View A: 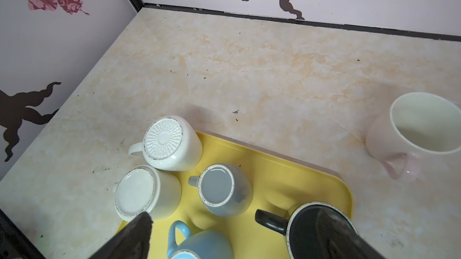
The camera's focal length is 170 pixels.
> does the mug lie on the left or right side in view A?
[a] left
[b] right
[b] right
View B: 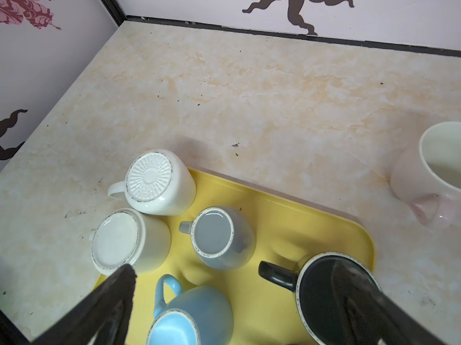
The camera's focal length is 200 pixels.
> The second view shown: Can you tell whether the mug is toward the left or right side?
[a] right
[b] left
[a] right
